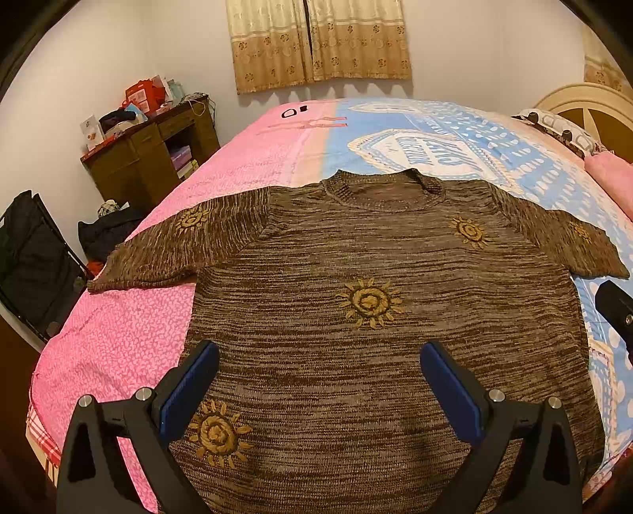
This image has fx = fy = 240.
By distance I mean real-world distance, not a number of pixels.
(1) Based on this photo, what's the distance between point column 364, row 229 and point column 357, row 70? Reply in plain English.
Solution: My estimate is 202.7 cm.
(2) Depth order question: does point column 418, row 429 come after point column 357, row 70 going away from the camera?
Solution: No.
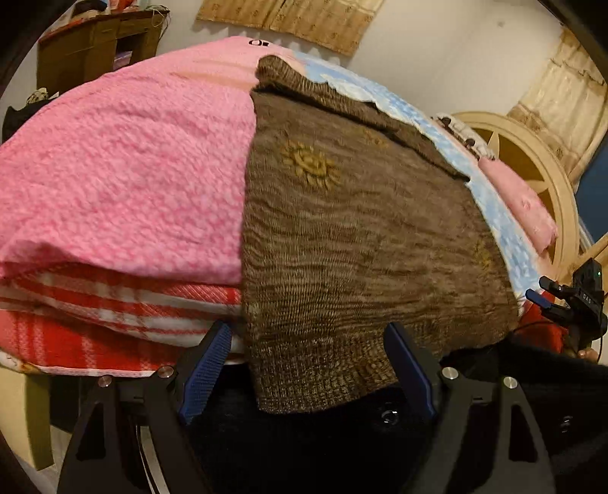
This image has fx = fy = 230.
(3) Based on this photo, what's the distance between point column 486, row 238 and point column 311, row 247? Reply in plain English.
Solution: My estimate is 33.0 cm.
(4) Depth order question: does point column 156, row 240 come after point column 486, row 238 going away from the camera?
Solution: No.
